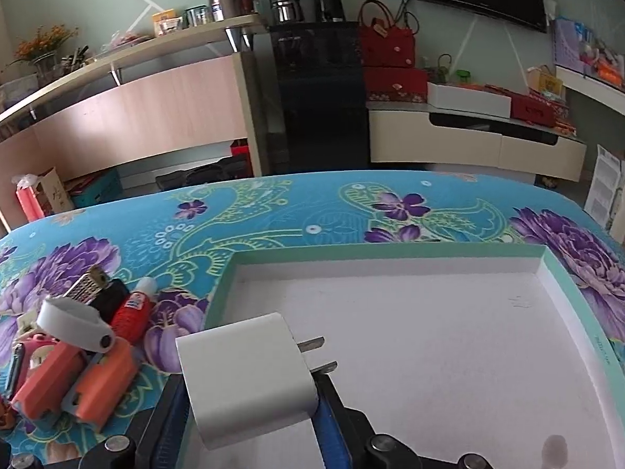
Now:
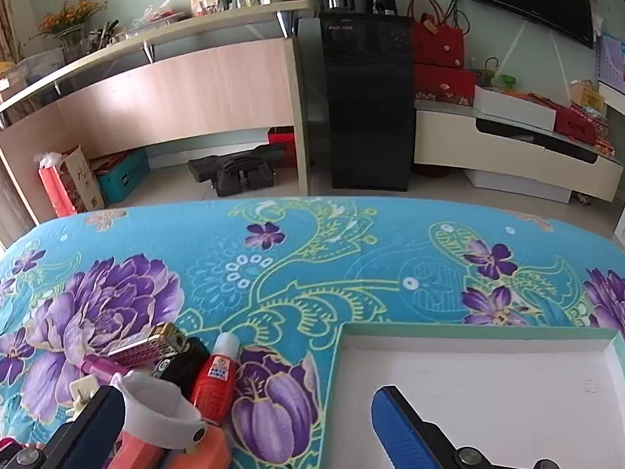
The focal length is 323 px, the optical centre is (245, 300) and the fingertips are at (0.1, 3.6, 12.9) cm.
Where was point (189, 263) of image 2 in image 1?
[128, 237]
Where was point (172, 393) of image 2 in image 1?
[91, 313]
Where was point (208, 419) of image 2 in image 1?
[120, 337]
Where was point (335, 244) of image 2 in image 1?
[249, 208]
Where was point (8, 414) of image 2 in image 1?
out of view
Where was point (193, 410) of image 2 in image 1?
[105, 325]
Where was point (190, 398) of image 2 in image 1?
[108, 322]
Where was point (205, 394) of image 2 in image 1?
[120, 319]
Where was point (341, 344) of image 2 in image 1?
[231, 270]
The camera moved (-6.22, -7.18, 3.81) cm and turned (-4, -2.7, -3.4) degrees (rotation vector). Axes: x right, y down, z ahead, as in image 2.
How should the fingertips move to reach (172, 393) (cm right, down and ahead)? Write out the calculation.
Same point in image 1: (91, 313)
Lens distortion: significant, but it mostly cancels in the depth
Without the rotation = (91, 313) rotated by (4, 2.7, 3.4) degrees = (109, 282)
Shift in y = 282 − 393 = -111 px
Pixels from centre = 282 − 300 = -18 px
Depth = (focal length × move down − pixels from centre × move ahead) ÷ shift = (323 × (-7.18) − (-18) × 3.81) ÷ (-111) = (-2319.14 − (-68.58)) ÷ (-111) = -2250.56 ÷ (-111) = 20.3 cm
Right of the camera ≈ -4.8 cm
Down from the camera ≈ 6.2 cm
From the fingertips = (right, down, depth) − fingertips = (-4.8, 6.2, 20.3) − (0.1, 3.6, 12.9) = (-4.9, 2.6, 7.4) cm
Between the fingers? no
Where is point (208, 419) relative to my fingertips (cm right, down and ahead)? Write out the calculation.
Same point in image 1: (120, 337)
Lens distortion: small
Without the rotation = (120, 337) rotated by (4, 2.7, 3.4) degrees = (136, 307)
Shift in y = 307 − 419 = -112 px
Pixels from centre = 307 − 300 = 7 px
Depth = (focal length × move down − pixels from centre × move ahead) ÷ shift = (323 × (-7.18) − 7 × 3.81) ÷ (-112) = (-2319.14 − 26.67) ÷ (-112) = -2345.81 ÷ (-112) = 20.9 cm
Right of the camera ≈ -2.6 cm
Down from the camera ≈ 8.2 cm
From the fingertips = (right, down, depth) − fingertips = (-2.6, 8.2, 20.9) − (0.1, 3.6, 12.9) = (-2.7, 4.6, 8.0) cm
Between the fingers? no
